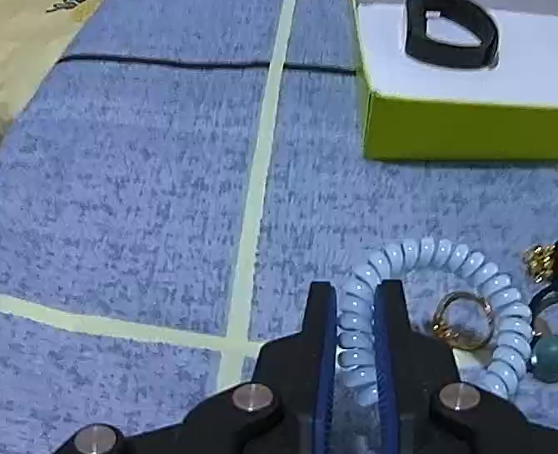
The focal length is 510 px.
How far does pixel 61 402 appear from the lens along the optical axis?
15.1 centimetres

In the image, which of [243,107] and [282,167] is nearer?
[282,167]

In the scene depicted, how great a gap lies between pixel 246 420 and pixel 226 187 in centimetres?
14.3

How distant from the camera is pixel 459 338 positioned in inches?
6.31

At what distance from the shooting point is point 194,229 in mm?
195

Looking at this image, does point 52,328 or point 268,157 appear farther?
point 268,157

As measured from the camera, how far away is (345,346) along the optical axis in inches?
4.90

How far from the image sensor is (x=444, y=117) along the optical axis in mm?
191

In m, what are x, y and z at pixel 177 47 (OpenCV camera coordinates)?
(-0.060, -0.100, 0.278)

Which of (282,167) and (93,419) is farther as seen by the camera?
(282,167)

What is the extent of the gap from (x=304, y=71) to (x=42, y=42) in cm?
70.8

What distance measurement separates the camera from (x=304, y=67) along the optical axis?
0.258m

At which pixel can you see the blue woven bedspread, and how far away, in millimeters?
[94, 174], 215 millimeters

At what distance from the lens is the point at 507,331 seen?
0.396 feet

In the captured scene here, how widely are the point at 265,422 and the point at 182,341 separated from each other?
0.313 feet

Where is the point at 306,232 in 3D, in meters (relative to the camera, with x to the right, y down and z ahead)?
(0.010, 0.002, 0.193)

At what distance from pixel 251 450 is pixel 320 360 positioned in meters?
0.024

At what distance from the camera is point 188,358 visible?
0.528ft
